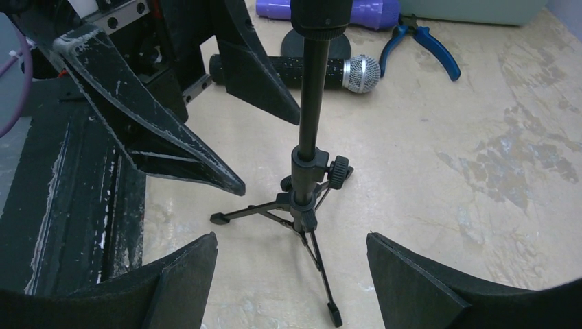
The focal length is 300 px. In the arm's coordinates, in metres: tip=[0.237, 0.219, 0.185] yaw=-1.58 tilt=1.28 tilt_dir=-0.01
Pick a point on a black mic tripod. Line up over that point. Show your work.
Black mic tripod: pixel (320, 20)
Spot straight below the gripper: (289, 294)
Offset right in the image ≈ 0.009 m
Offset up in the image ≈ 0.052 m
Image right, in the arm's axes = (cos(yaw), sin(yaw)) = (cos(-1.58), sin(-1.58)) = (-0.009, -1.000)
Image up, in the arm's axes = (-sin(yaw), cos(yaw)) = (1.000, -0.009)
Move = offset right × image right + offset up × image up = 0.009 × (-0.009, -1.000) + 0.052 × (1.000, -0.009) = (0.052, -0.009) m
Goal = tip + move = (0.237, 0.219) + (0.052, -0.009) = (0.289, 0.210) m
Length of the move = √(0.052² + (-0.009)²) = 0.053 m
Lined up already (within 0.02 m)? 0.053 ≥ 0.02, so no
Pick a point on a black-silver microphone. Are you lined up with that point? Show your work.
Black-silver microphone: pixel (352, 75)
Spot straight below the gripper: (289, 294)
Offset right in the image ≈ 0.083 m
Offset up in the image ≈ 0.263 m
Image right, in the arm's axes = (cos(yaw), sin(yaw)) = (cos(-1.58), sin(-1.58)) = (-0.009, -1.000)
Image up, in the arm's axes = (-sin(yaw), cos(yaw)) = (1.000, -0.009)
Move = offset right × image right + offset up × image up = 0.083 × (-0.009, -1.000) + 0.263 × (1.000, -0.009) = (0.262, -0.085) m
Goal = tip + move = (0.237, 0.219) + (0.262, -0.085) = (0.499, 0.134) m
Length of the move = √(0.262² + (-0.085)²) = 0.275 m
Lined up (within 0.02 m)? 0.275 ≥ 0.02, so no
